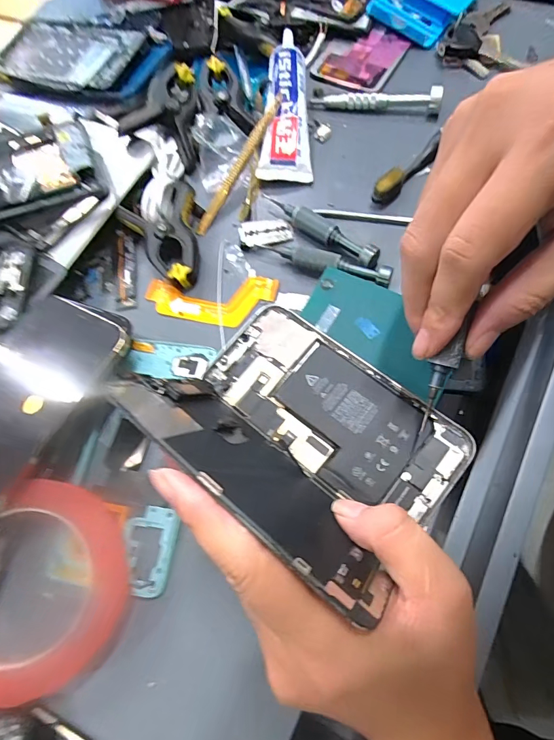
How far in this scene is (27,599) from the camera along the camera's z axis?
0.24 metres

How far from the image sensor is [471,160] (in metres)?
0.15

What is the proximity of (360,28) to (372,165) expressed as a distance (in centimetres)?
15.6

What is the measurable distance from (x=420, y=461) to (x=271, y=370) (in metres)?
0.10

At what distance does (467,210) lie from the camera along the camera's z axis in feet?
0.50

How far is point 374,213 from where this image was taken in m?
0.31

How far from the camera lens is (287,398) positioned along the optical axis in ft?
0.79

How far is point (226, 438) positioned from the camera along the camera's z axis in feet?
0.68

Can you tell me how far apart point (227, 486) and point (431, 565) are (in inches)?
3.66

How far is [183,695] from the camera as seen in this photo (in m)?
0.20

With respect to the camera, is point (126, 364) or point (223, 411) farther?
point (126, 364)

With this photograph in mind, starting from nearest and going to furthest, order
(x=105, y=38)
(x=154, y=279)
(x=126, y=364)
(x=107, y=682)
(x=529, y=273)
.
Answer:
(x=529, y=273) < (x=107, y=682) < (x=126, y=364) < (x=154, y=279) < (x=105, y=38)

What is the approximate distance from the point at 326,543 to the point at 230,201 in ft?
0.93

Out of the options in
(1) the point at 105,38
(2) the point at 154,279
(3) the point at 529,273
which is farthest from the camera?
(1) the point at 105,38

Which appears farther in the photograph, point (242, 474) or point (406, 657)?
point (242, 474)

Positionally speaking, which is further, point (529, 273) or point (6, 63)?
point (6, 63)

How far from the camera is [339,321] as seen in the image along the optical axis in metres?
0.27

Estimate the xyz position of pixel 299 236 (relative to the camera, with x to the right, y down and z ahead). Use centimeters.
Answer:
(1.9, -10.1, 31.6)

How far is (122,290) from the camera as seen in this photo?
0.32m

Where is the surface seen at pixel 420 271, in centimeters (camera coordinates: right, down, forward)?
(6.4, -4.3, 17.3)

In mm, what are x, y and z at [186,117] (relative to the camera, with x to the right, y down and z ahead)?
(-73, -208, 361)

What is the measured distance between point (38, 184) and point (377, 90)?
28.6cm

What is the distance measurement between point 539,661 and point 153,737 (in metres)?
0.35
